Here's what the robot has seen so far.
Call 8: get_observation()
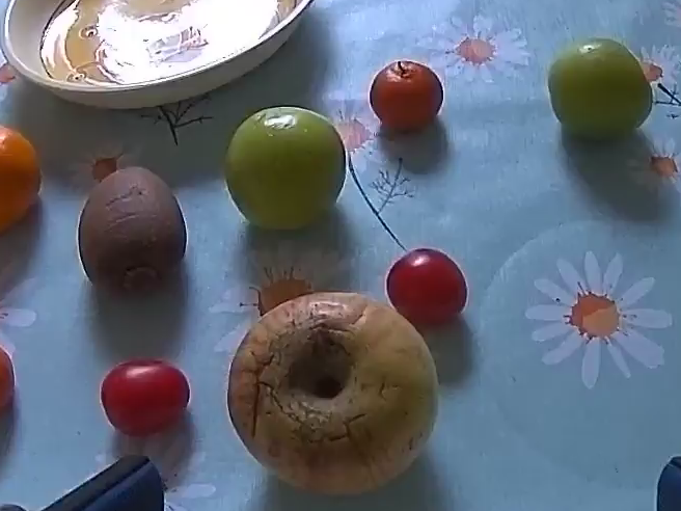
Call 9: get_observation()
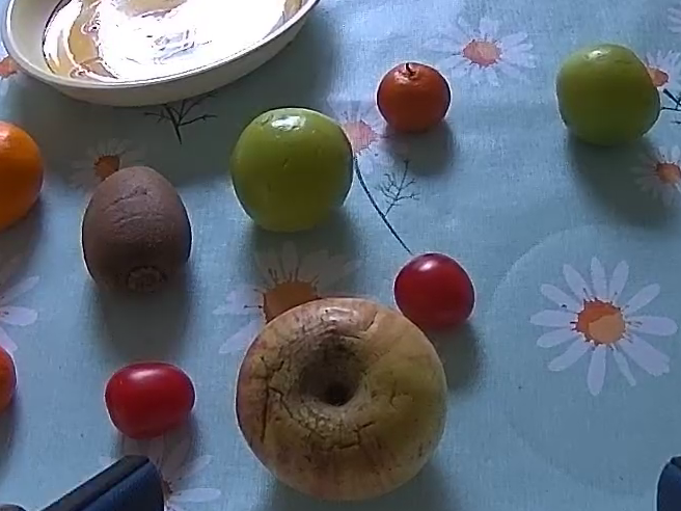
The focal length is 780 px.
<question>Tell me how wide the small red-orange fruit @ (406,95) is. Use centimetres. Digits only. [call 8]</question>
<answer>3.7</answer>
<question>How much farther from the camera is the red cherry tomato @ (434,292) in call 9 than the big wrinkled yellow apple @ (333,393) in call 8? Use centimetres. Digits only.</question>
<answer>5.6</answer>
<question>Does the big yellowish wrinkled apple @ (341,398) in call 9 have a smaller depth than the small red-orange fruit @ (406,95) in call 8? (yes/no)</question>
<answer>yes</answer>
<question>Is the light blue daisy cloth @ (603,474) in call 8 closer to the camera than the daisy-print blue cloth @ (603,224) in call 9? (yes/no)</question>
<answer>yes</answer>
